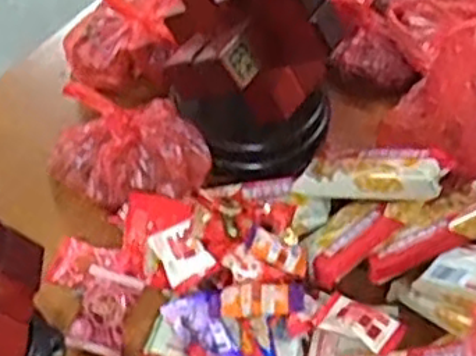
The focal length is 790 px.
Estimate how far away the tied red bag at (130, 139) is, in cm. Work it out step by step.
Edge pixels: (50, 160), (211, 160)
Physical span ~ 15.9 cm
Span in the image = 211 - 50 = 161 px
Depth = focal length * physical span / span in the image = 790 * 15.9 / 161 = 78.0 cm
